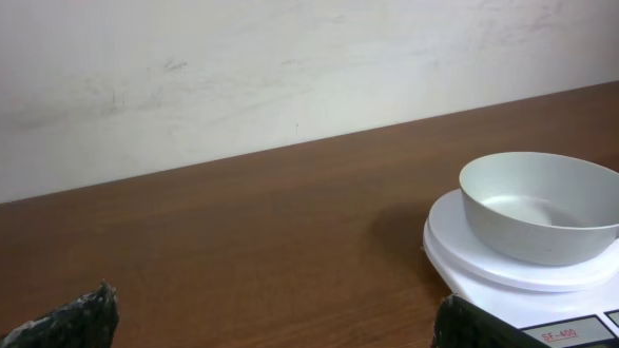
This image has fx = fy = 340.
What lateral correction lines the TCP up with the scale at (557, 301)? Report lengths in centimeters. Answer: right: 20.5
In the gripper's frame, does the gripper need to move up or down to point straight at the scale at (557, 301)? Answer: down
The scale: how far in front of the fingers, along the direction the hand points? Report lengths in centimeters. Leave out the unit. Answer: 12.0
